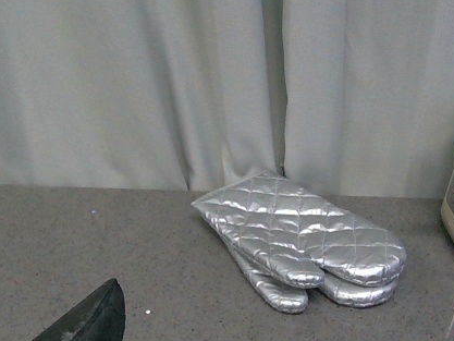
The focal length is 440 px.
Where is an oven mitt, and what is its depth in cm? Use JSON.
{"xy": [287, 230], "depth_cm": 56.3}
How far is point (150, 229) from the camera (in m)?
0.61
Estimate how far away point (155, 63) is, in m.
0.59
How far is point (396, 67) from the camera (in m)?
0.58
